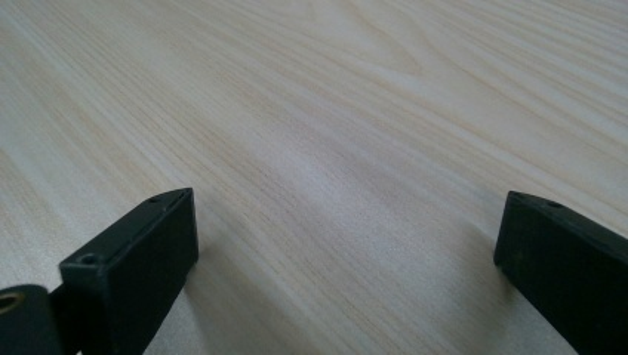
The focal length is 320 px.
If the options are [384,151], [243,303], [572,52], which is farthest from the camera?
[572,52]

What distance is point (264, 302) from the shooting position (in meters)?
0.092

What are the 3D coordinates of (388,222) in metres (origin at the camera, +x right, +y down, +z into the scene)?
(0.024, 0.015, 0.103)

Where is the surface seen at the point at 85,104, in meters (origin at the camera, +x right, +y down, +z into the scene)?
(-0.090, -0.029, 0.126)

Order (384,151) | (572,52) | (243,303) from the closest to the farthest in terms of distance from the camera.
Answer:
1. (243,303)
2. (384,151)
3. (572,52)

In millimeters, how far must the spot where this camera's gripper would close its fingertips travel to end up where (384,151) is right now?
23

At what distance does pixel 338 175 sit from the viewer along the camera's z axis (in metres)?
0.111

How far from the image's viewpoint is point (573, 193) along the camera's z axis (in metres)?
0.108

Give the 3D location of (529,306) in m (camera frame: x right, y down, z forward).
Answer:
(0.062, 0.037, 0.091)

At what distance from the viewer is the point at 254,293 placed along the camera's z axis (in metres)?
0.093

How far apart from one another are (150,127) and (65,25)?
7.8 centimetres

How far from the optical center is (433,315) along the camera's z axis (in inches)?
3.57

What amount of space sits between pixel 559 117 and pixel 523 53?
0.035 metres

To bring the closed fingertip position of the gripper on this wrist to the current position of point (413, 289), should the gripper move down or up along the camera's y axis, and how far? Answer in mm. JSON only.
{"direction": "down", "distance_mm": 26}

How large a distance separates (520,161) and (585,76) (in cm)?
5.7

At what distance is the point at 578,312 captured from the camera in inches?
2.52

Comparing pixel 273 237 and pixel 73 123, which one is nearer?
pixel 273 237

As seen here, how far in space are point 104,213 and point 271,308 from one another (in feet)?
0.208

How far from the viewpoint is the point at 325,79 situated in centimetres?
13.2

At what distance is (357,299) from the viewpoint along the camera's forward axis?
0.304ft

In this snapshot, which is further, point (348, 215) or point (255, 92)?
point (255, 92)

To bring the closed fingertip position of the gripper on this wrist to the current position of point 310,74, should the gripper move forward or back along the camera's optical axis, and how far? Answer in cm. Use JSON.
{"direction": "forward", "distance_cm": 2.0}

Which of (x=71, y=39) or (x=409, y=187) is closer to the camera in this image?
(x=409, y=187)

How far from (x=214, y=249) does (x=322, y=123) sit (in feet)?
0.192

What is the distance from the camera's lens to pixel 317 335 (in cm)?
8.8

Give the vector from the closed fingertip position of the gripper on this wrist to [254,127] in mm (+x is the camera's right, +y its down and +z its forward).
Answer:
(-31, -25, 8)
